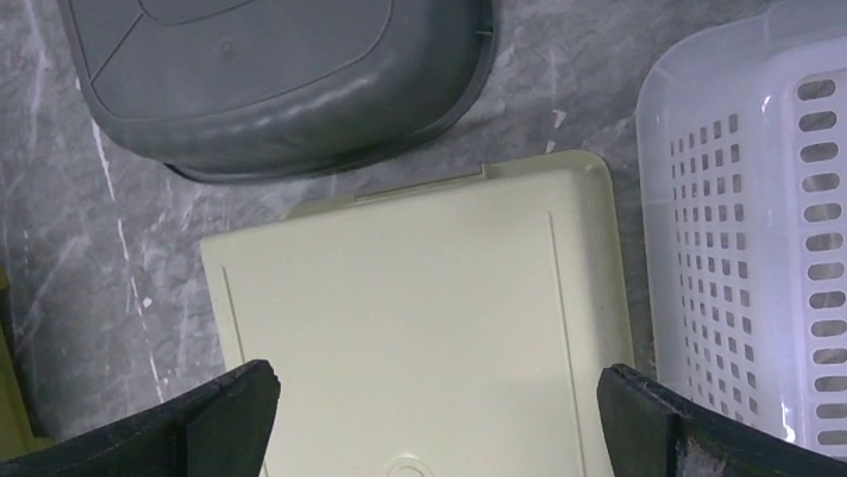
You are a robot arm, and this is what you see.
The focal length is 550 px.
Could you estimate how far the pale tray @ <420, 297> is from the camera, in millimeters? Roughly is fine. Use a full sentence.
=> The camera sees the pale tray @ <420, 297> at a depth of 244 mm.
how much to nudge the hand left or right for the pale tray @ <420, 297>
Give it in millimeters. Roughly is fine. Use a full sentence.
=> The arm's lateral step to align the jaws with the pale tray @ <420, 297> is 14 mm left.
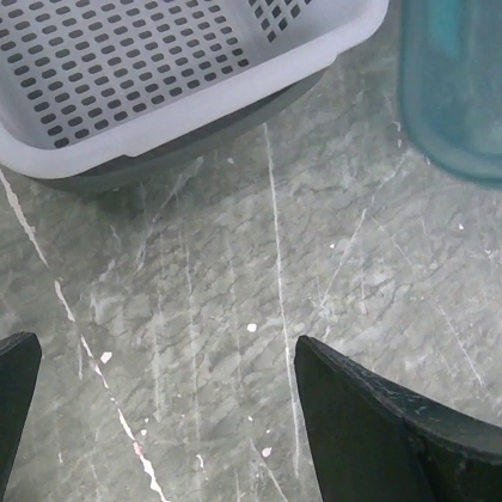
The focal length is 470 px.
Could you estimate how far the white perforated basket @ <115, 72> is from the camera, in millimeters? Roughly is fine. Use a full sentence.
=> The camera sees the white perforated basket @ <115, 72> at a depth of 346 mm.
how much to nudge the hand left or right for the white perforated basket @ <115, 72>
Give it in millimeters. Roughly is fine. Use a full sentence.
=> The arm's lateral step to align the jaws with the white perforated basket @ <115, 72> is 56 mm left.
